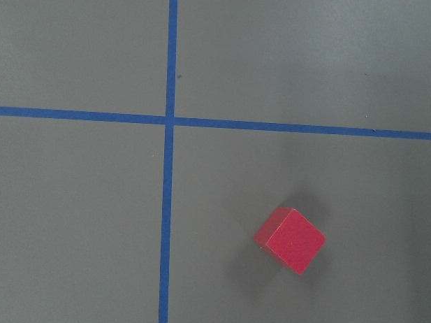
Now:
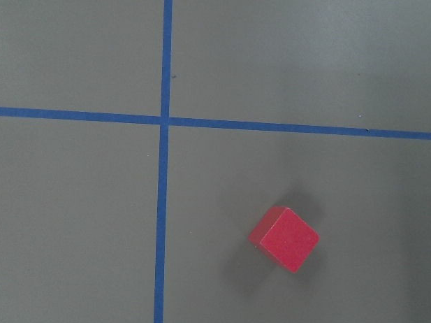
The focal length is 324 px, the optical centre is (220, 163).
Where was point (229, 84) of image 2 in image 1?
[234, 84]
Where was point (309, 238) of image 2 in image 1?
[315, 239]
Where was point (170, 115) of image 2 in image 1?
[175, 115]
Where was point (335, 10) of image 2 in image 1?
[341, 9]
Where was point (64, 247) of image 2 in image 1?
[69, 247]
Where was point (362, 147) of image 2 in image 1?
[369, 147]
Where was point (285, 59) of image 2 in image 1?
[291, 58]
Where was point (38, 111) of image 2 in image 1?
[43, 111]
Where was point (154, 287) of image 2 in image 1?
[159, 288]
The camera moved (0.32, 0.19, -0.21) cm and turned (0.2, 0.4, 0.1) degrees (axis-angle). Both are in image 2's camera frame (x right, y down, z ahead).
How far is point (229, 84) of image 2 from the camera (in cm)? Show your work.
Same point in image 1: (234, 84)
Lens distortion: small
Corrected for the turn = (234, 84) rotated by (-0.2, -0.4, -0.1) degrees = (232, 85)
Shift in x = 232 - 229 = 3 px, too small to triangulate
Depth ≈ 40.6 cm
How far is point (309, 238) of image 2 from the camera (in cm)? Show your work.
Same point in image 1: (315, 239)
Lens distortion: small
Corrected for the turn = (315, 239) rotated by (-0.2, -0.4, -0.1) degrees = (313, 240)
Shift in x = 313 - 309 = 4 px, too small to triangulate
Depth ≈ 35.3 cm
